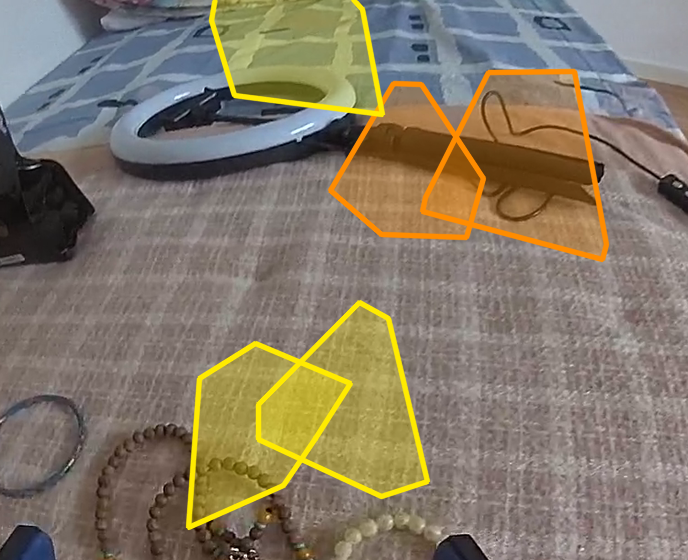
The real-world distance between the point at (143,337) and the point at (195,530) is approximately 142 mm.
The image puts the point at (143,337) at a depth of 332 mm.
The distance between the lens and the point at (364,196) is 427 mm.
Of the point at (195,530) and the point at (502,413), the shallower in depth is the point at (195,530).
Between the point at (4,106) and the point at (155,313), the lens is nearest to the point at (155,313).
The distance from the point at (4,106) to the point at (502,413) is 975 mm.
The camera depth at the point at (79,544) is 228 mm.
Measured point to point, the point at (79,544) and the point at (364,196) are 309 mm apart.
